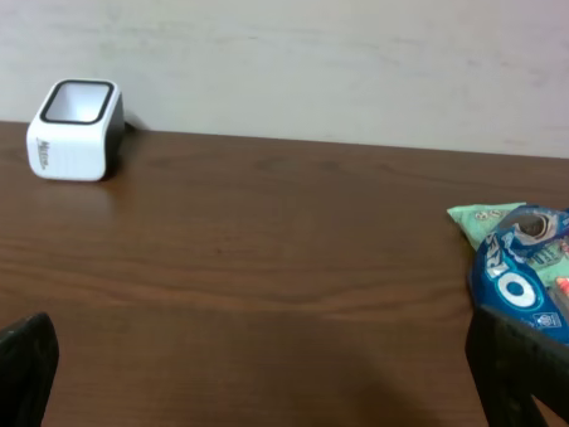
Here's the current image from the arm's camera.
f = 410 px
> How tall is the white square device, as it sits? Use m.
0.087 metres
